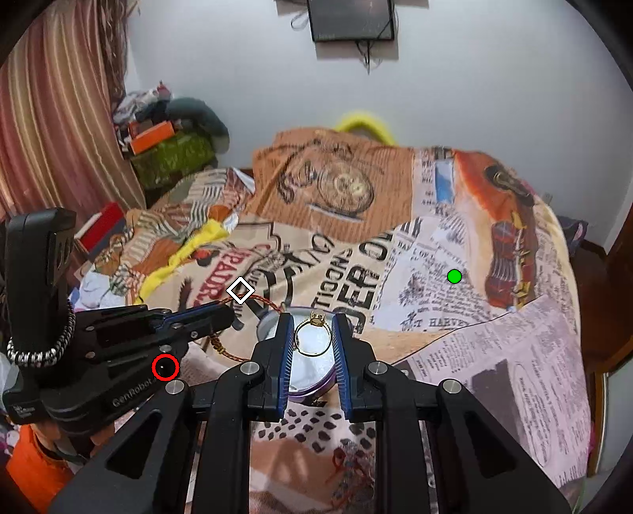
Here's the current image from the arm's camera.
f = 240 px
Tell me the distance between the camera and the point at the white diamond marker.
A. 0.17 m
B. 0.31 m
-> B
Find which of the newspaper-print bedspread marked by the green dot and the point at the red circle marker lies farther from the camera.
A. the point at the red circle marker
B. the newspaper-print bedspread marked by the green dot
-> B
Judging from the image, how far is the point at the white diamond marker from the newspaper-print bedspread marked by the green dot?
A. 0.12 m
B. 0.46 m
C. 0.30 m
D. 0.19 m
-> C
